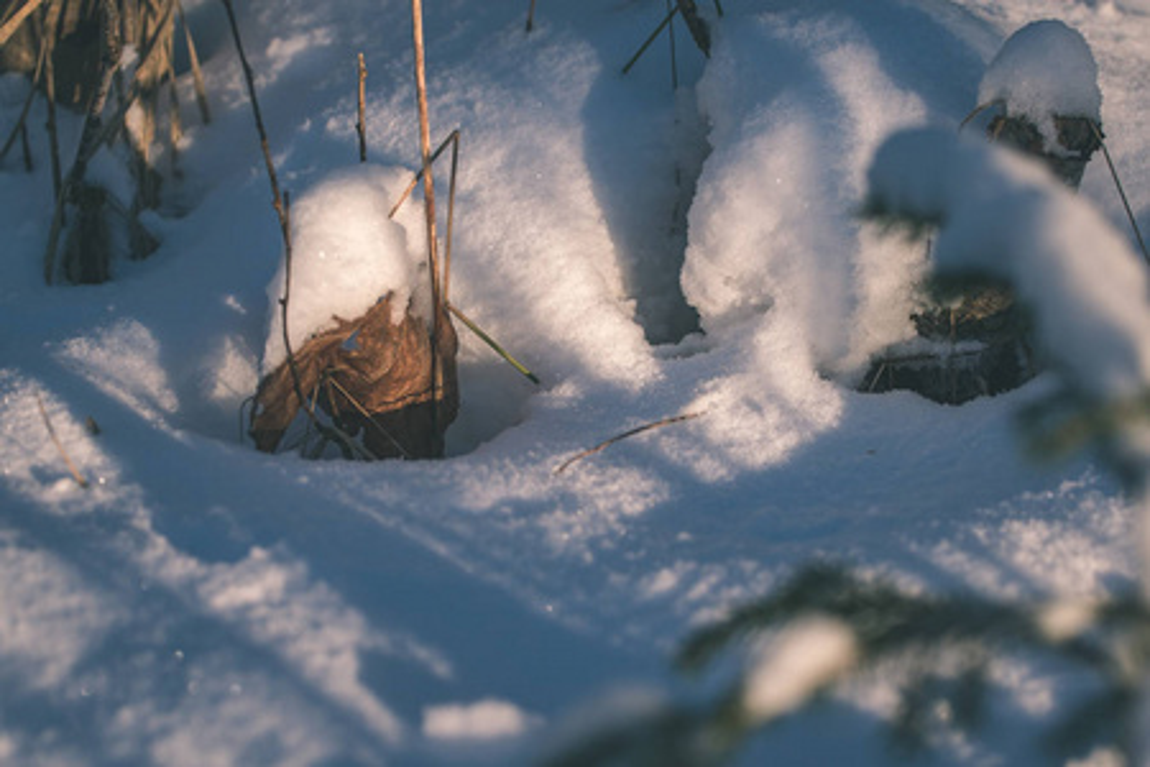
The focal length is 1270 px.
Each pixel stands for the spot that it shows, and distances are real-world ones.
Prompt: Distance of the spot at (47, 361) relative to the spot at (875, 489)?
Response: Around 16.0in.

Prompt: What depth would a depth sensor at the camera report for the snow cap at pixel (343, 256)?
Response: Around 24.9in.

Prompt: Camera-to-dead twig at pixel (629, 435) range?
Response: Around 23.6in.

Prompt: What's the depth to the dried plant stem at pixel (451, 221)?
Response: Around 26.4in.

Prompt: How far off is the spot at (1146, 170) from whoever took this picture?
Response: Around 26.9in.

